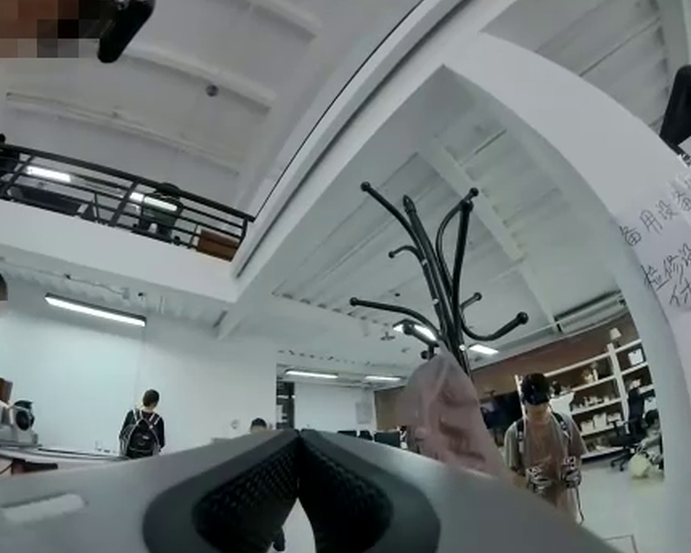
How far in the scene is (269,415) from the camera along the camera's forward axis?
300.0 cm

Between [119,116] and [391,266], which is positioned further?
[119,116]

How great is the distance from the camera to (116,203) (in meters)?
2.035

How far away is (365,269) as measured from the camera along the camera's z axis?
2416 millimetres

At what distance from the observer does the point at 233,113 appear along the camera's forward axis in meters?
3.656

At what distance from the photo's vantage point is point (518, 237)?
2.097 m

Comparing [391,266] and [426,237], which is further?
[391,266]

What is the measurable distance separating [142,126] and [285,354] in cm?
512.1

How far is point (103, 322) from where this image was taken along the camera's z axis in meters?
2.124

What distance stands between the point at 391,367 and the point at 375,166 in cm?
473.0

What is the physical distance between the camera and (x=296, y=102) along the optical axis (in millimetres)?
3311

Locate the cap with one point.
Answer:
[535,388]

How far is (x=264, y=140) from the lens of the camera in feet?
12.690

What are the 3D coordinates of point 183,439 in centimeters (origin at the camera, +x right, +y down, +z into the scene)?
(-194.0, 198.8, 213.9)

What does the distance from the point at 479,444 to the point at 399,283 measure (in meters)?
2.433

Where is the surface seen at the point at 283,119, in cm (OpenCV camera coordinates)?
(-88.6, -251.6, 350.6)

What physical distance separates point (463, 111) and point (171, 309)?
134.08 inches
